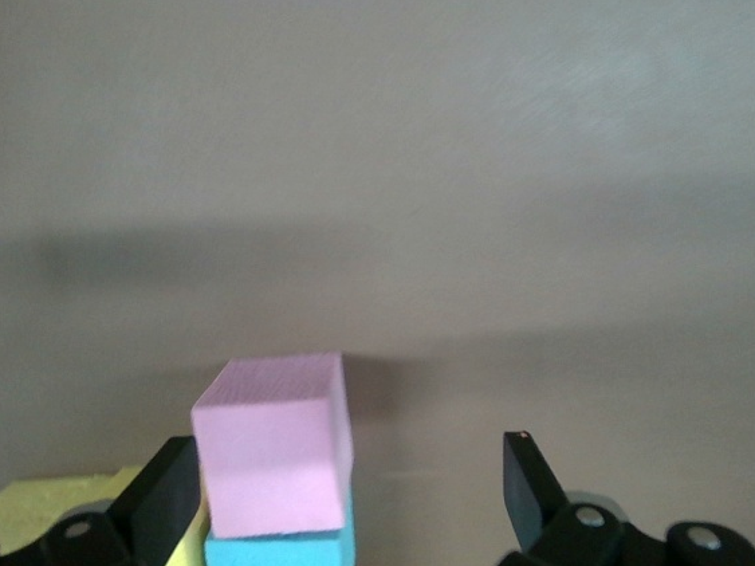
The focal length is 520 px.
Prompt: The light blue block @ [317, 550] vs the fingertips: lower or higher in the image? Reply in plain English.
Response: The light blue block @ [317, 550] is lower in the image.

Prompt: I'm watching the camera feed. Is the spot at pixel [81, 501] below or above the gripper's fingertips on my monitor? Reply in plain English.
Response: In the shot, the spot at pixel [81, 501] is below the gripper's fingertips.

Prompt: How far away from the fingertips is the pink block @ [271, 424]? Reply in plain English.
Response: 6.9 centimeters away.

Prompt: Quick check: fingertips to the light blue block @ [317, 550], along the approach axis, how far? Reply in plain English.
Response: It's 5.8 centimeters.

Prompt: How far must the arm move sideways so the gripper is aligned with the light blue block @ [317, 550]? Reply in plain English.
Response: 2.0 centimeters to the left to line up with the light blue block @ [317, 550].

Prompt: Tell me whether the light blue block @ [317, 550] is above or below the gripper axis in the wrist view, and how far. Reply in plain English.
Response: Go 8.1 centimeters down.

